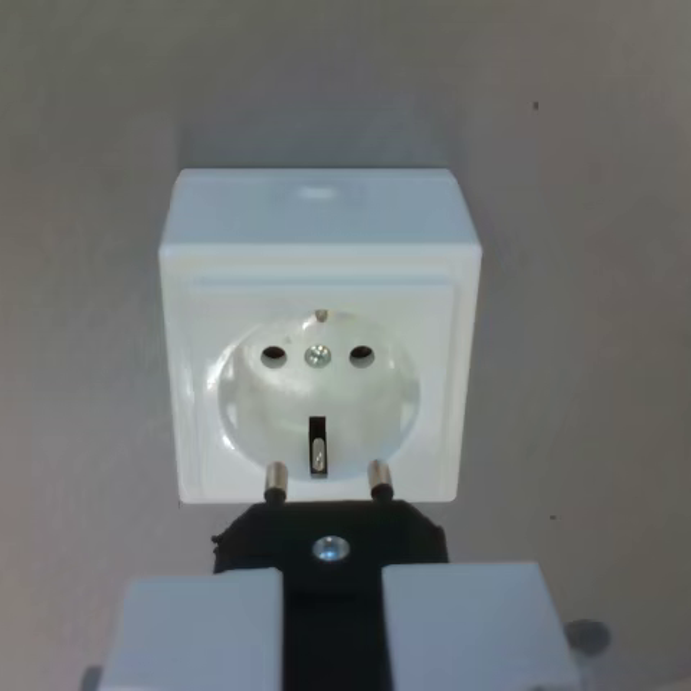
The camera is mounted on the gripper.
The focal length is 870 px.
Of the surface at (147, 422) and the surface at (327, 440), the surface at (327, 440) is higher.
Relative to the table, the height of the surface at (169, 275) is 0.05m.
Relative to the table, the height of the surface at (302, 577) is 0.12m.
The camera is 0.20m above the table.
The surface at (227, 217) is 0.03m above the table.
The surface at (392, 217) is 0.03m above the table.
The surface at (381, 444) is 0.05m above the table.
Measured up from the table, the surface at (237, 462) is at 0.05m.
